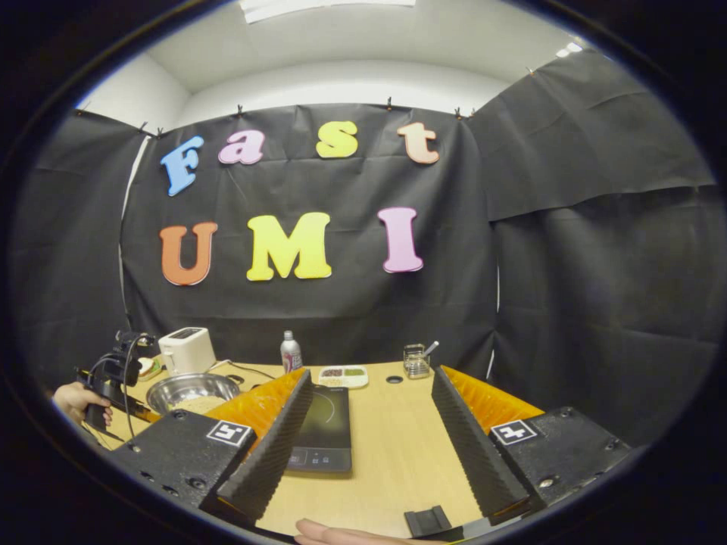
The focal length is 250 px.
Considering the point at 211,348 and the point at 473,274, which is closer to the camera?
the point at 211,348

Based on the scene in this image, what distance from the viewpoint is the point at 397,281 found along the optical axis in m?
1.00

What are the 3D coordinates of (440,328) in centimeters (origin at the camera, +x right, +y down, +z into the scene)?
(33.2, 27.2, 99.4)

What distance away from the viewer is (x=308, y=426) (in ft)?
1.35

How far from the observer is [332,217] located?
103.6 cm

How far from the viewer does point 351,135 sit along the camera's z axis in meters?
1.06

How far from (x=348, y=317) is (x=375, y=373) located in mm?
307

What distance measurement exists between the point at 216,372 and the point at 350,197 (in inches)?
39.52

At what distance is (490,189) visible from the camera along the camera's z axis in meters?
0.97

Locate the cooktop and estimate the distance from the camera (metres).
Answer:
[323, 431], 0.396 metres

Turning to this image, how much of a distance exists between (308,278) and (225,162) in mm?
814

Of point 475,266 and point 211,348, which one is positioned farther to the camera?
point 475,266

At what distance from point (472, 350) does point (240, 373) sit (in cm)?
99.4

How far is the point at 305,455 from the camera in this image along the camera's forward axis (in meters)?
0.31

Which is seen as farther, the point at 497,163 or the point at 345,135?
the point at 345,135

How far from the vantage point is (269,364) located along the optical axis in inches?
37.15

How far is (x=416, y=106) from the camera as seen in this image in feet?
3.71

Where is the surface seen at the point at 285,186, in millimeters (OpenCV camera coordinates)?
(-355, -445, 1011)
